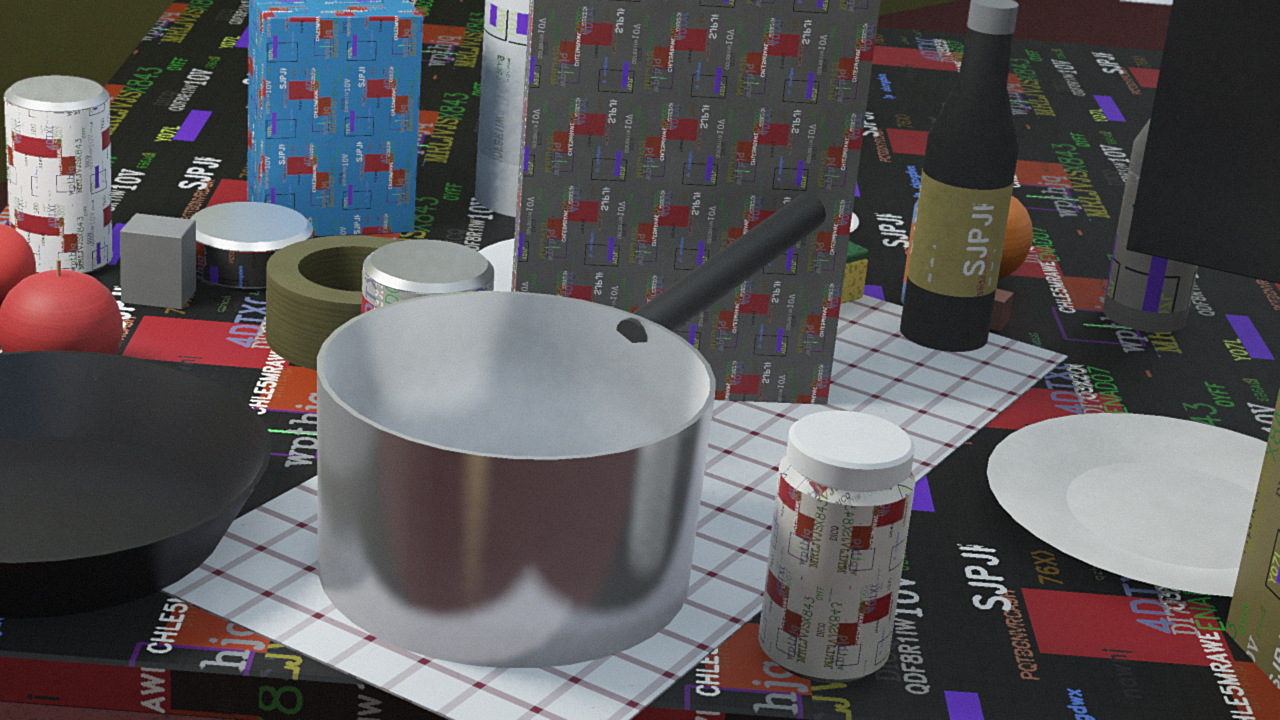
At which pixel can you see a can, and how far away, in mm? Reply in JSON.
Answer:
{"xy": [60, 171], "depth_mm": 1396}

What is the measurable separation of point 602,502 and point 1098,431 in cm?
42.7

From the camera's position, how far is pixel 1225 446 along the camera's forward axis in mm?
1317

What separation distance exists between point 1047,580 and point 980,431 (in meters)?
0.182

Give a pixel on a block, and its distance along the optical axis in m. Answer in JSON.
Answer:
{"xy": [158, 261], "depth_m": 1.389}

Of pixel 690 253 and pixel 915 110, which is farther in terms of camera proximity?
pixel 915 110

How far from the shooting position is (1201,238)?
1404 mm

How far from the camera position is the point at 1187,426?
1.334 meters

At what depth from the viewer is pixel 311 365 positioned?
133.4cm

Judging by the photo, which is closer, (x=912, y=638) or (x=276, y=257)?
(x=912, y=638)

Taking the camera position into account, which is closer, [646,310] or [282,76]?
[646,310]

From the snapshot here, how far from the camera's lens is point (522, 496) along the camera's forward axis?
1002mm

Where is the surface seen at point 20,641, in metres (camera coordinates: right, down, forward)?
(-0.296, 0.134, 1.031)

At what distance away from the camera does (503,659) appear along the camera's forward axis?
1040 millimetres

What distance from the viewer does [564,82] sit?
1247mm

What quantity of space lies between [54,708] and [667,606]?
4.770 feet

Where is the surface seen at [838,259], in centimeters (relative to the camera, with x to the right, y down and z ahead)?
(12.0, -6.1, 130.7)

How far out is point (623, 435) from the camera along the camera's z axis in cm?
118.3

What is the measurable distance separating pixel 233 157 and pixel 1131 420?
733mm
